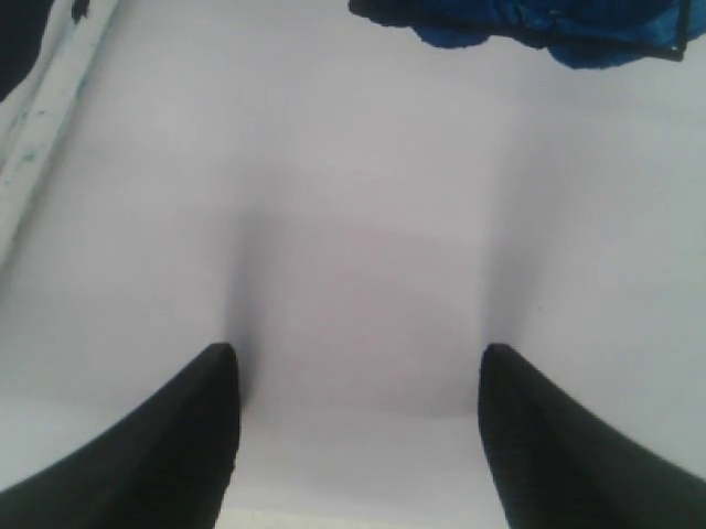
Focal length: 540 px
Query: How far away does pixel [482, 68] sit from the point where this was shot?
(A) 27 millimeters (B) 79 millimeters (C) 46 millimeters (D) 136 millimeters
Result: (D)
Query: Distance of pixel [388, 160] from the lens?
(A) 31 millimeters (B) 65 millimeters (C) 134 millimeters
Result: (C)
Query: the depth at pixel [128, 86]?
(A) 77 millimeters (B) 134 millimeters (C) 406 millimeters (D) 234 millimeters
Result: (B)
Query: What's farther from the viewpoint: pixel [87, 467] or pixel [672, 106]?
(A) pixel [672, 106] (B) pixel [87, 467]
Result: (A)
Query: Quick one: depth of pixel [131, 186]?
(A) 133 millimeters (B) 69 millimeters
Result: (A)
